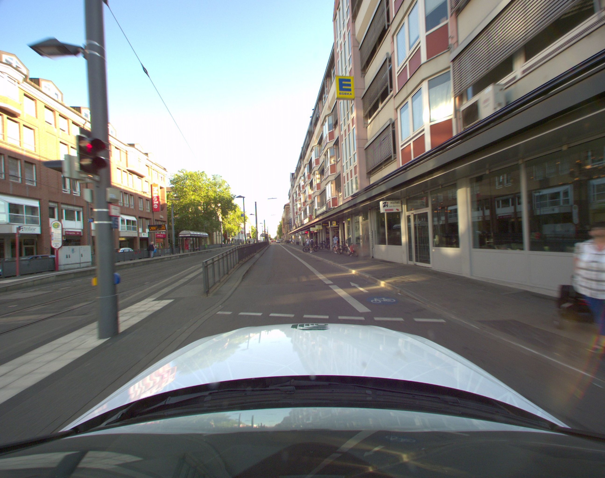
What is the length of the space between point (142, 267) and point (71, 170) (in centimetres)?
1578

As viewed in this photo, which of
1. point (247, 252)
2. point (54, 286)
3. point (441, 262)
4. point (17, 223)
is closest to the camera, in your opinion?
point (441, 262)

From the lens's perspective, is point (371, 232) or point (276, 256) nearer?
point (371, 232)

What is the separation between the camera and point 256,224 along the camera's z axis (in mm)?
29605

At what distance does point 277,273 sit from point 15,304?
8231mm

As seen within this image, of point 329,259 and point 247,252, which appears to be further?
point 247,252

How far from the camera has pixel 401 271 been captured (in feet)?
28.3

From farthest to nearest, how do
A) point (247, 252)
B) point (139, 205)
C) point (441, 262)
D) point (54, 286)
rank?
point (139, 205) > point (247, 252) > point (54, 286) > point (441, 262)

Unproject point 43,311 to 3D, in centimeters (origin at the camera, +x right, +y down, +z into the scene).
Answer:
(-668, 184, 575)

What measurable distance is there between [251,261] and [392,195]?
31.3 feet

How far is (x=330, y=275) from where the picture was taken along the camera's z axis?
9446 mm

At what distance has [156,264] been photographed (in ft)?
62.3

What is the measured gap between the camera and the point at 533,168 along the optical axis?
786 centimetres

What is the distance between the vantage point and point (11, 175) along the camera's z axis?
19.6 metres

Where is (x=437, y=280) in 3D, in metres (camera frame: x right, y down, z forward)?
(3.95, 1.27, 6.83)

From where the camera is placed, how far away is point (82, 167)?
3782 millimetres

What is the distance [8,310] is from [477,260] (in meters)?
13.1

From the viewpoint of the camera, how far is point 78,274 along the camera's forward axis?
12133mm

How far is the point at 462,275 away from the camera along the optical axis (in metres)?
7.05

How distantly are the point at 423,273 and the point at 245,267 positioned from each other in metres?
8.25

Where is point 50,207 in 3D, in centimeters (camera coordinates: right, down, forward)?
(-2558, -296, 2261)

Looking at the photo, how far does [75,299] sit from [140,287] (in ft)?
5.77

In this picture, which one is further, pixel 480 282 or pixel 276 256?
pixel 276 256
